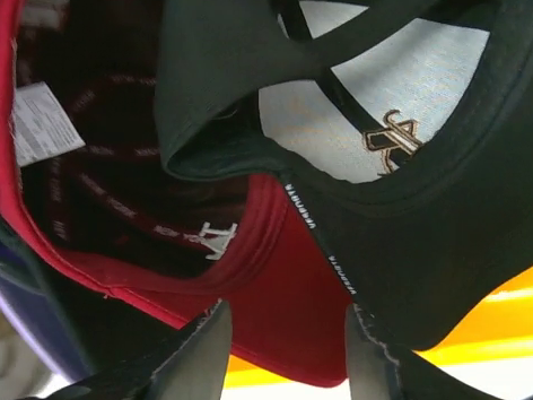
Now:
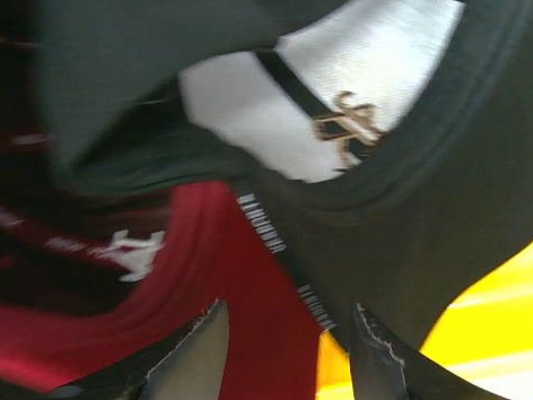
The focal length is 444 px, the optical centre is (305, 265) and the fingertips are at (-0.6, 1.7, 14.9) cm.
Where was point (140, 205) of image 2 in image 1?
[224, 202]
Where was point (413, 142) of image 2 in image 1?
[446, 151]
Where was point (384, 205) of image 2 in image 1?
[416, 202]
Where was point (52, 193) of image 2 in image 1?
[161, 193]
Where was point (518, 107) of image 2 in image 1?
out of view
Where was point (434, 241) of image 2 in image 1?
[463, 236]
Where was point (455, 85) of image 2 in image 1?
[484, 101]
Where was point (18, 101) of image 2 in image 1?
[142, 123]
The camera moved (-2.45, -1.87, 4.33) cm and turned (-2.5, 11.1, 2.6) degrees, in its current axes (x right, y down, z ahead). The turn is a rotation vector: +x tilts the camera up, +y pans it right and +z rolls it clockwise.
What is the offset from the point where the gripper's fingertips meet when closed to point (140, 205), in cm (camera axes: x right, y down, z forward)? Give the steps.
Match in image 1: (224, 202)
Lens distortion: small
With the camera's turn undone = (224, 202) rotated by (2.5, -11.1, -2.6) degrees = (126, 184)
Disparity in y = 184 − 205 = -21 px
Pixels from centre = 184 − 265 = -81 px
Depth = (focal length × move down − pixels from centre × move ahead) ÷ disparity = (444 × (-1.87) − (-81) × 4.33) ÷ (-21) = (-830.28 − (-350.73)) ÷ (-21) = -479.55 ÷ (-21) = 22.8 cm
Right of the camera = (x − centre x) × depth ÷ focal length = (140 − 305) × 22.8 ÷ 444 = -8.5 cm
Down from the camera = (y − centre y) × depth ÷ focal length = (205 − 265) × 22.8 ÷ 444 = -3.1 cm
Offset = (right, down, depth) − fingertips = (-8.5, -3.1, 22.8) − (-0.6, 1.7, 14.9) = (-7.9, -4.8, 7.9) cm
Between the fingers? no
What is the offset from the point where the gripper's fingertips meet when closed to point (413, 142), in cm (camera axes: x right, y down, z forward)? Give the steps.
Match in image 1: (446, 151)
Lens distortion: small
With the camera's turn undone = (446, 151) rotated by (2.5, -11.1, -2.6) degrees = (351, 131)
Disparity in x = 351 − 413 = -62 px
Pixels from centre = 351 − 305 = 46 px
Depth = (focal length × move right − pixels from centre × move ahead) ÷ disparity = (444 × (-2.45) − 46 × 4.33) ÷ (-62) = (-1087.8 − 199.18) ÷ (-62) = -1286.98 ÷ (-62) = 20.8 cm
Right of the camera = (x − centre x) × depth ÷ focal length = (413 − 305) × 20.8 ÷ 444 = 5.1 cm
Down from the camera = (y − centre y) × depth ÷ focal length = (142 − 265) × 20.8 ÷ 444 = -5.8 cm
Offset = (right, down, depth) − fingertips = (5.1, -5.8, 20.8) − (-0.6, 1.7, 14.9) = (5.7, -7.5, 5.9) cm
Between the fingers? no
